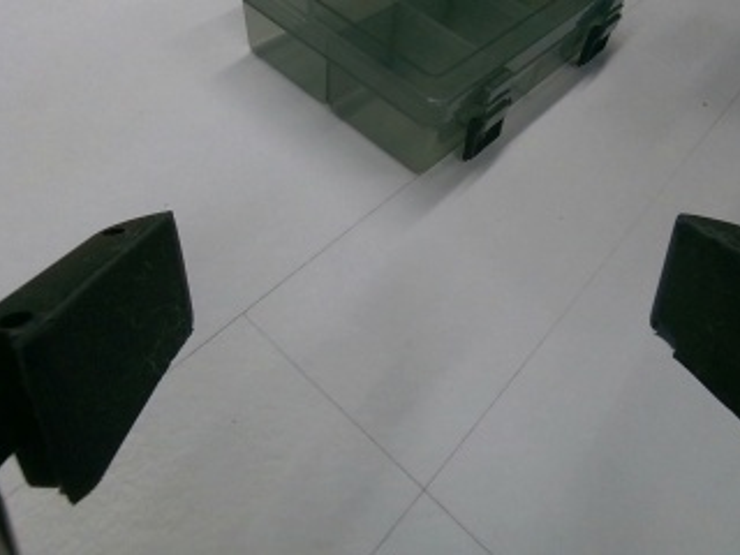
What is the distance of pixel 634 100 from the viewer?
291 millimetres

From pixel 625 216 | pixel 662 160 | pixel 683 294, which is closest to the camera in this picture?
pixel 683 294

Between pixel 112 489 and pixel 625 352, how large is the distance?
0.196 m

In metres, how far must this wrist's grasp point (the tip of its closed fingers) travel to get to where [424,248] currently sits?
0.116

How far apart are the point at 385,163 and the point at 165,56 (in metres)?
0.136

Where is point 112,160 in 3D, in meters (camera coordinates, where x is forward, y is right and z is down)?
(0.233, -0.117, -0.053)

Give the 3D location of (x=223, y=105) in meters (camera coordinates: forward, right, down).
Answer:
(0.258, -0.074, -0.088)

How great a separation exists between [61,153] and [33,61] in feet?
0.230

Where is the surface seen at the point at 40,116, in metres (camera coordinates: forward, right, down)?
(0.242, -0.156, -0.076)

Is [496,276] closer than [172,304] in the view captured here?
No

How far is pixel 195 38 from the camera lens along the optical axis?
0.284 metres

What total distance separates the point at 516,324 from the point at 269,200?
122 mm

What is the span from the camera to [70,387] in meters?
0.067

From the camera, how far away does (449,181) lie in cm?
24.4

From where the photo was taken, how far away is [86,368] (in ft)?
0.230

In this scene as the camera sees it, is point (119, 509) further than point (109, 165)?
No

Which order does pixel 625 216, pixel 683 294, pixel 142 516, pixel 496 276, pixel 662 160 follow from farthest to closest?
pixel 662 160, pixel 625 216, pixel 496 276, pixel 142 516, pixel 683 294

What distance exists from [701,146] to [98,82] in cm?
32.7

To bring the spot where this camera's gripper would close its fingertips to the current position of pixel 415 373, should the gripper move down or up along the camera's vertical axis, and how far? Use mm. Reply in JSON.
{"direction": "down", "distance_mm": 41}

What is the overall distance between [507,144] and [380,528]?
19.3cm

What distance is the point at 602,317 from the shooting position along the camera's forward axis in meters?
0.211

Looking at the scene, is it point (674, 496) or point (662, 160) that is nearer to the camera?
point (674, 496)

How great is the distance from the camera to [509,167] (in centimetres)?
25.2

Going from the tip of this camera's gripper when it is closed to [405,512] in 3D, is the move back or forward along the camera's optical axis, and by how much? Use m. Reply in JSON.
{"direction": "forward", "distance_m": 0.058}

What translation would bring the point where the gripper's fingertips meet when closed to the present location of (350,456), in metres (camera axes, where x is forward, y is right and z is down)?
(0.066, -0.015, 0.066)

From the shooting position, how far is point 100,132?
240 millimetres

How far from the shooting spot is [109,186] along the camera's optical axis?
0.225m
